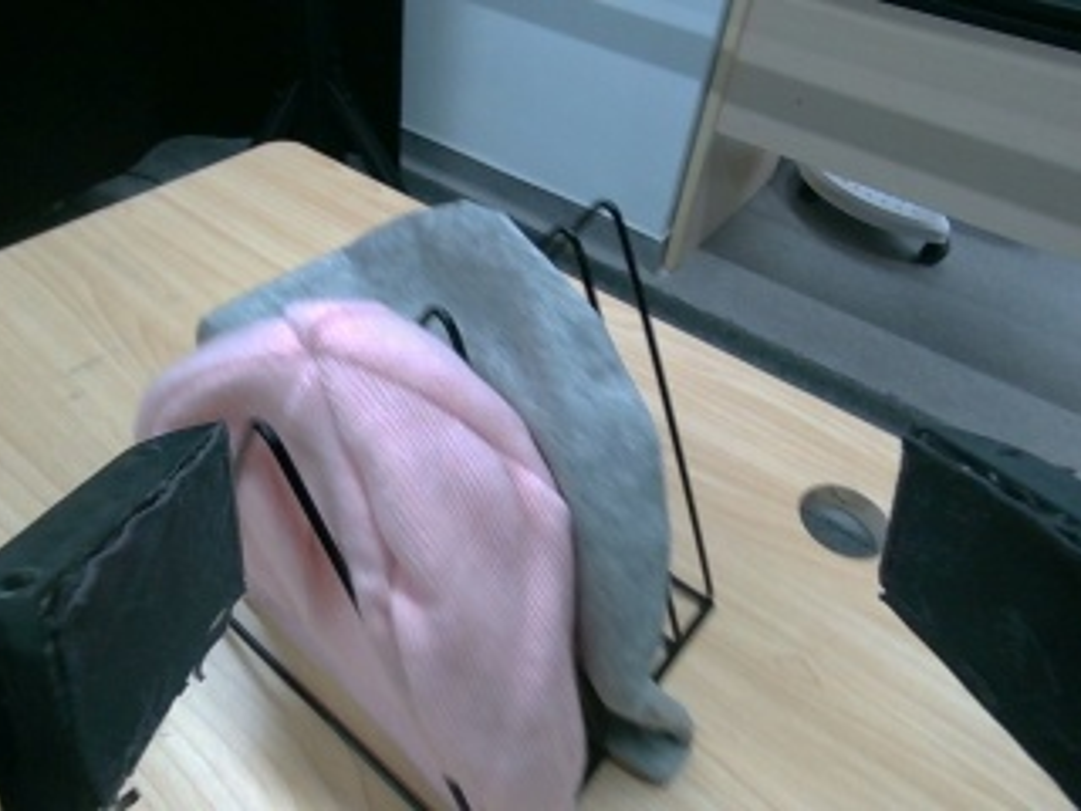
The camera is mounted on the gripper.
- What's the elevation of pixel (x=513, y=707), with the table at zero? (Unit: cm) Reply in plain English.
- Its height is 10.9 centimetres.
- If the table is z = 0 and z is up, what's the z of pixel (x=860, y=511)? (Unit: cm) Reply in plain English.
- It's 0.0 centimetres up.
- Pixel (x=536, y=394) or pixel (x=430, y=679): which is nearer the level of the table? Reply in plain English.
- Pixel (x=430, y=679) is lower.
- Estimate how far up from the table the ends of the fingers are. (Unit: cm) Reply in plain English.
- The tips are 22.4 centimetres up.
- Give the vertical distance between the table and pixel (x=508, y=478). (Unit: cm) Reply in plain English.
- Its height is 15.6 centimetres.
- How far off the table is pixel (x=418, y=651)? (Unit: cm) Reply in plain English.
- It's 13.2 centimetres up.
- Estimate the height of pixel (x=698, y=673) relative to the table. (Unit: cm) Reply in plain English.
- It's 0.0 centimetres up.
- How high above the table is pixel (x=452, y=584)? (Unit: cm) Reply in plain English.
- It's 14.6 centimetres up.
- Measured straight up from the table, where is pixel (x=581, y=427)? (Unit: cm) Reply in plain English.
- Its height is 16.3 centimetres.
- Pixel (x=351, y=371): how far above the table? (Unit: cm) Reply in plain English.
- Its height is 18.6 centimetres.
